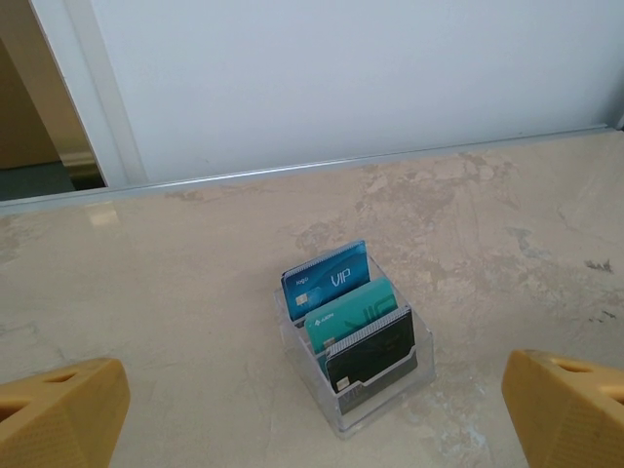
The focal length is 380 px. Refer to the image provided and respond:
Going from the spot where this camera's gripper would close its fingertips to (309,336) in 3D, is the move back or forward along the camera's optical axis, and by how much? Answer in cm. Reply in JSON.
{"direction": "forward", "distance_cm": 22.0}

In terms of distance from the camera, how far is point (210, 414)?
1.035 ft

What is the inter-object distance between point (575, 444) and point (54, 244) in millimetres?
531

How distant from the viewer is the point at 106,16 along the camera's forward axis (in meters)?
0.470

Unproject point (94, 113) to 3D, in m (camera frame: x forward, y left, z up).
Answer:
(0.547, 0.311, 0.171)

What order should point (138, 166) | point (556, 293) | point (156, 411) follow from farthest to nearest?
point (138, 166)
point (556, 293)
point (156, 411)

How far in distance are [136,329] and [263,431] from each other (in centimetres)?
16.3

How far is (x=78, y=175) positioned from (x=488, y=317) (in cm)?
62.2

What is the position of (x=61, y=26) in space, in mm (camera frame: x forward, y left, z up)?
(467, 306, 254)

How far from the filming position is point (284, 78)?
1.897 feet

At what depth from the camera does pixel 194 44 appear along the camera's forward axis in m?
0.516

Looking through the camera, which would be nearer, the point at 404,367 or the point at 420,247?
the point at 404,367

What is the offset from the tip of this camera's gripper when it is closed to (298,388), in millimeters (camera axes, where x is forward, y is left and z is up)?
(239, 9, -104)

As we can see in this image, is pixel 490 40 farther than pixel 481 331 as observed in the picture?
Yes

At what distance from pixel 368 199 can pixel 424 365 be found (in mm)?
255

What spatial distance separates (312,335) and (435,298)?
0.164 m

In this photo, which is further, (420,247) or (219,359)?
(420,247)

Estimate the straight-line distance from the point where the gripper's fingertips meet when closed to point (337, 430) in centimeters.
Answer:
24.7

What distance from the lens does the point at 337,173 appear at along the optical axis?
22.92 inches

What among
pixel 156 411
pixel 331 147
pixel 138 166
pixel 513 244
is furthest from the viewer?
pixel 331 147

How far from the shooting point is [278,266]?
439 millimetres

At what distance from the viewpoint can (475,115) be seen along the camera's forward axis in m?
0.715

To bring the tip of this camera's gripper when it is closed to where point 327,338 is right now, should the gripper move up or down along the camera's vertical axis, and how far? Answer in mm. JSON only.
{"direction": "down", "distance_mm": 56}

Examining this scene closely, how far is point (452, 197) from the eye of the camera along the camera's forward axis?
1.773ft

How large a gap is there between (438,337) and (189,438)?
0.794 ft

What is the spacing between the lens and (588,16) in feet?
2.085

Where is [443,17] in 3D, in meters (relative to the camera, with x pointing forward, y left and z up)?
(0.574, -0.206, 0.327)
